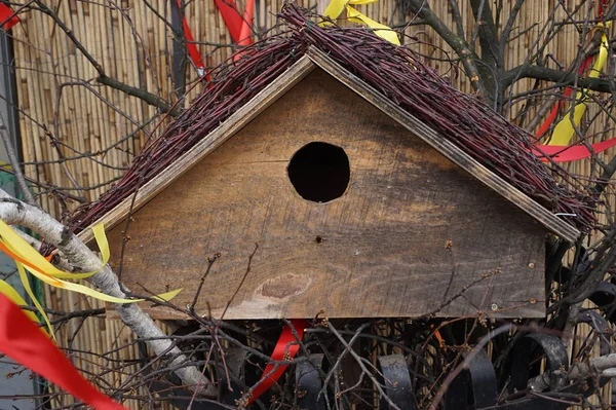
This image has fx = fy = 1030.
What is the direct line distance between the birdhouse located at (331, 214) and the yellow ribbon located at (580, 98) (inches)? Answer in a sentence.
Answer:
From the birdhouse located at (331, 214) to the yellow ribbon located at (580, 98) it is 12.3 in.
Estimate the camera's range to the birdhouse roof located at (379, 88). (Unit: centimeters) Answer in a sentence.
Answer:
In this image, the depth of the birdhouse roof located at (379, 88) is roughly 71.1 cm.
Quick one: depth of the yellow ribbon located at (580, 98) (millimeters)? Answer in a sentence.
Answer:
The z-distance from the camera to the yellow ribbon located at (580, 98) is 929 mm.
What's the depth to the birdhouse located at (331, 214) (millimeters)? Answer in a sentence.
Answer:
The birdhouse located at (331, 214) sits 742 mm from the camera.
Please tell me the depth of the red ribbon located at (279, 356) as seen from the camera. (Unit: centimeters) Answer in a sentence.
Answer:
The red ribbon located at (279, 356) lies at roughly 73.1 cm from the camera.
